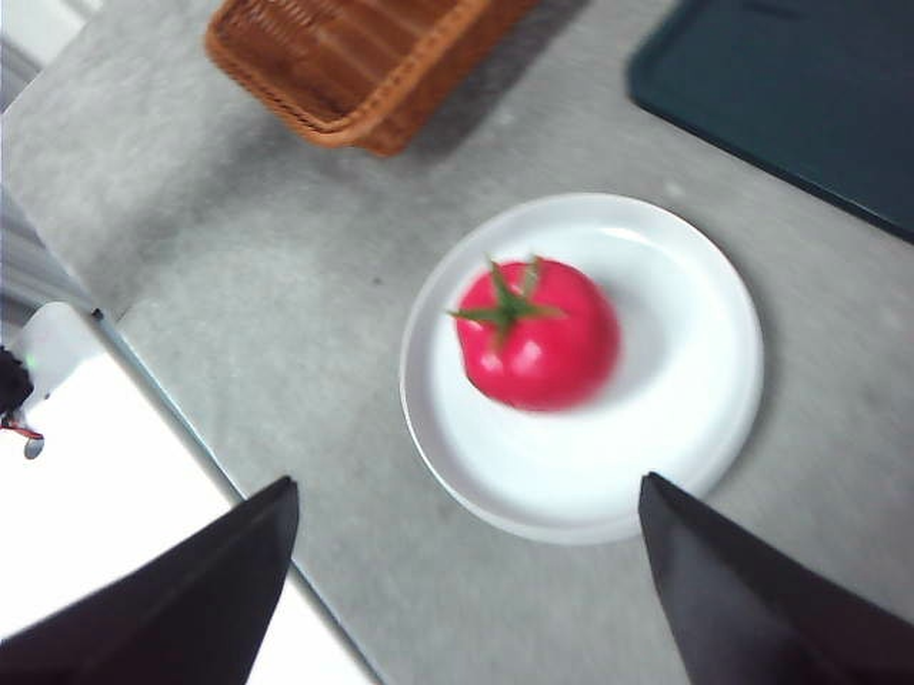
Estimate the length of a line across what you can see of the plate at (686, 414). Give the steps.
Actual size ≈ 18.4 cm
Edge pixels: (423, 457), (738, 276)
Size in the image = sqrt((738 - 423)^2 + (457 - 276)^2) = 363 px
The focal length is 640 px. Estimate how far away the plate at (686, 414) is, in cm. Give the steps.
Depth = focal length * actual size / size in the image = 640 * 18.4 / 363 = 32.4 cm
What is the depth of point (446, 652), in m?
0.321
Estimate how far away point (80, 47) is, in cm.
64.8
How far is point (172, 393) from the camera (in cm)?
44.2
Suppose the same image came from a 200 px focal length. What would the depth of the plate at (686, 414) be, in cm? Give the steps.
Depth = focal length * actual size / size in the image = 200 * 18.4 / 363 = 10.1 cm
